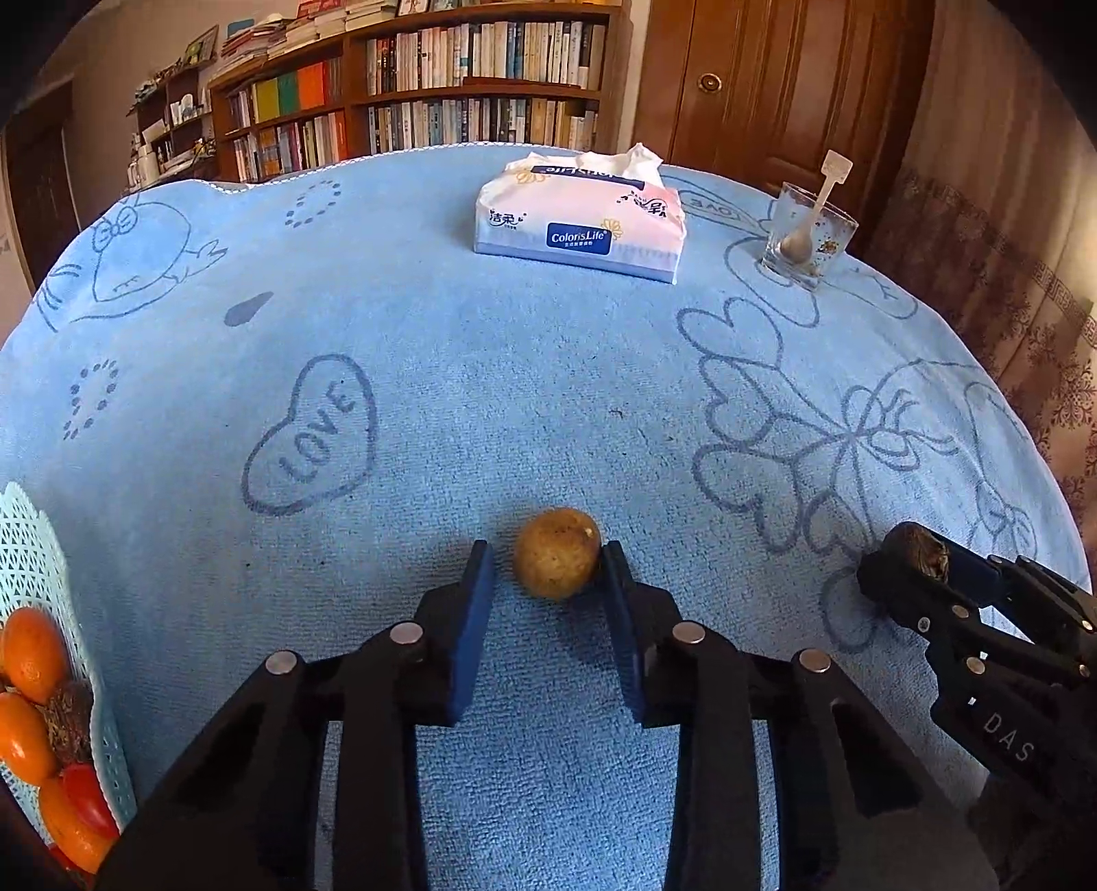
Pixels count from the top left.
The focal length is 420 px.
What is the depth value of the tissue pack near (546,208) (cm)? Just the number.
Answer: 21.7
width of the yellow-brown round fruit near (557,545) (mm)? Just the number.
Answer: 23
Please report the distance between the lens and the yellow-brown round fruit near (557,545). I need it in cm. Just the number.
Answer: 11.2
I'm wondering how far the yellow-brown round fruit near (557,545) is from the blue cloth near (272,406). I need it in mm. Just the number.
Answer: 136
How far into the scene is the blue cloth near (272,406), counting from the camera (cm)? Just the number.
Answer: 15.5
